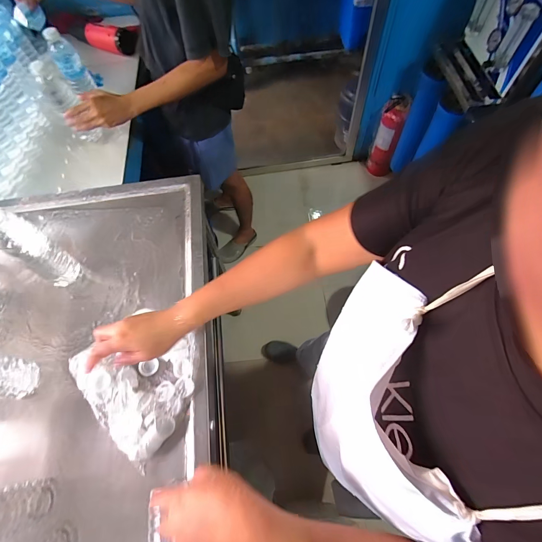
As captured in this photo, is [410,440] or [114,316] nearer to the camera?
[410,440]

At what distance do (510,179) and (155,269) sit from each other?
0.585 meters

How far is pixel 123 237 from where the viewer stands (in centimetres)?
65.6

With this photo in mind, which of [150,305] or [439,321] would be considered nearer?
[439,321]

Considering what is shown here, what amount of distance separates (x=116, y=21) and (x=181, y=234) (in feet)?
3.471

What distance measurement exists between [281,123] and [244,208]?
91.2 cm

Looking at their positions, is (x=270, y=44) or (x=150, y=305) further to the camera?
(x=270, y=44)

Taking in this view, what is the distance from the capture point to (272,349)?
135.3 centimetres

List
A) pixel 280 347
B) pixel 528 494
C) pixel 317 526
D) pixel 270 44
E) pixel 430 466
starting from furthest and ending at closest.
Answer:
pixel 270 44 → pixel 280 347 → pixel 317 526 → pixel 430 466 → pixel 528 494

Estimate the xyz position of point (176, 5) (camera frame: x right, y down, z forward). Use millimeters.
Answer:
(-201, -562, 643)

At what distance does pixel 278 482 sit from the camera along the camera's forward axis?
46.21 inches

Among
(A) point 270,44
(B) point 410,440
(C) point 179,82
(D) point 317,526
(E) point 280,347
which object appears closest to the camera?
(B) point 410,440

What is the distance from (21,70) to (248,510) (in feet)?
4.031

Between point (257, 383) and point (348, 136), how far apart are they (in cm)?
153.3

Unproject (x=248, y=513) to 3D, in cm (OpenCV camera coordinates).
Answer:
(-2.2, 24.1, 30.1)

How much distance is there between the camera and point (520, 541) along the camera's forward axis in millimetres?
164

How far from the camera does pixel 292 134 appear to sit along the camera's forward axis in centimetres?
210.3

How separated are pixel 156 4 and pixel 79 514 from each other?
0.979 metres

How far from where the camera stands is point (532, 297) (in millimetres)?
187

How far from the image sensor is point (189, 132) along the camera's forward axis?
0.975m

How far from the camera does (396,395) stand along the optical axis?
0.840ft

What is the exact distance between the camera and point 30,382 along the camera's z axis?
1.690 feet

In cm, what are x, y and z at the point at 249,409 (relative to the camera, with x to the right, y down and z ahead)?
(-10.7, 68.8, 151.2)
